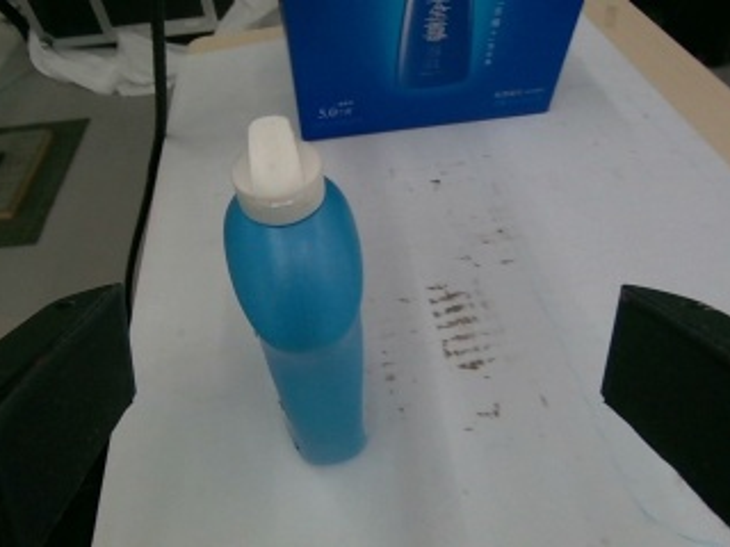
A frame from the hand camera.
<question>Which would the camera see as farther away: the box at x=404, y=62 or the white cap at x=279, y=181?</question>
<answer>the box</answer>
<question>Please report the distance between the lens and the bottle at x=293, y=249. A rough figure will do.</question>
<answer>18 cm</answer>
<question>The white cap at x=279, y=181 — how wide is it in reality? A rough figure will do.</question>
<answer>3 cm</answer>
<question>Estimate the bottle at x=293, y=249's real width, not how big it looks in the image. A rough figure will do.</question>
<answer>5 cm</answer>
